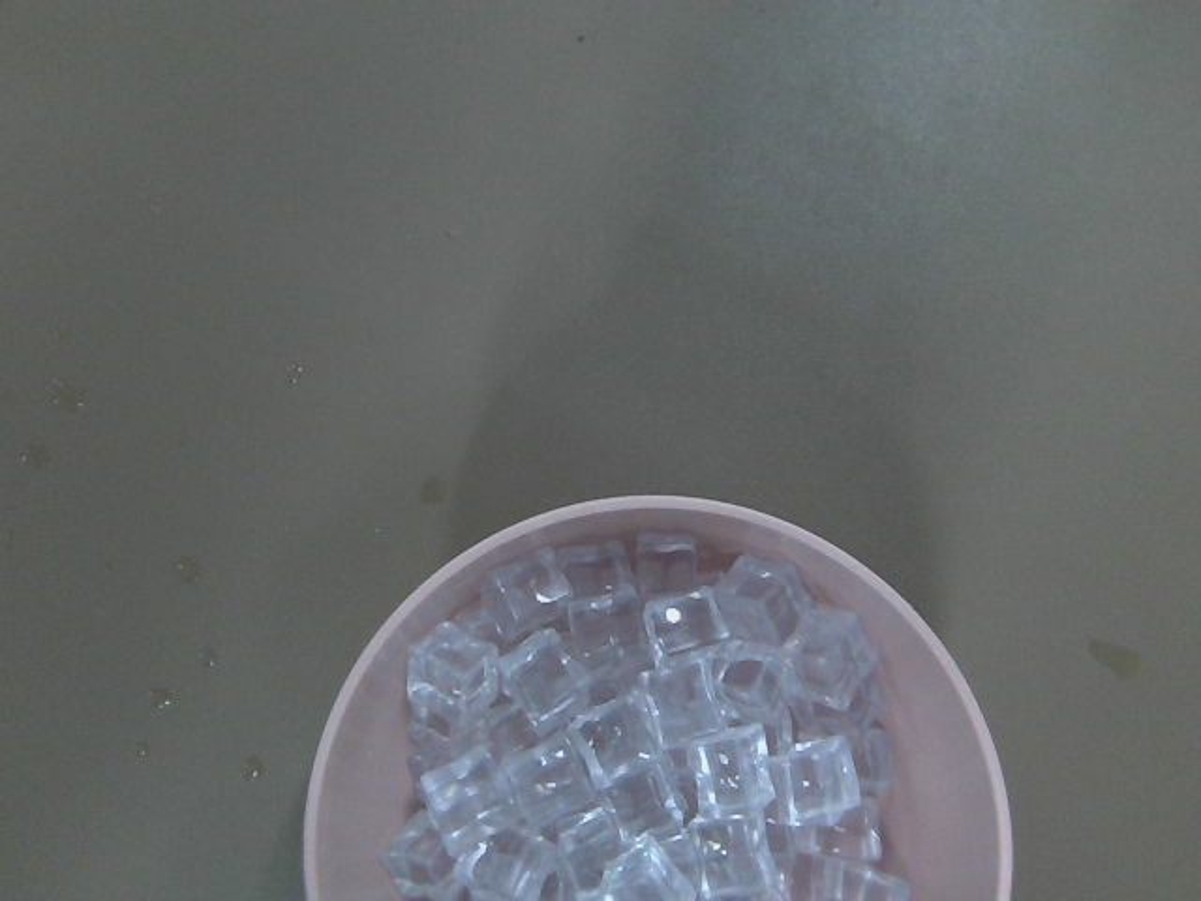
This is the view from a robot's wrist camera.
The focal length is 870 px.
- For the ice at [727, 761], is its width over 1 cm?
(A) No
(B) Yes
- B
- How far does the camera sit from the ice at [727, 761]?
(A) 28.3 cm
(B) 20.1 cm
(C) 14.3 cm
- A
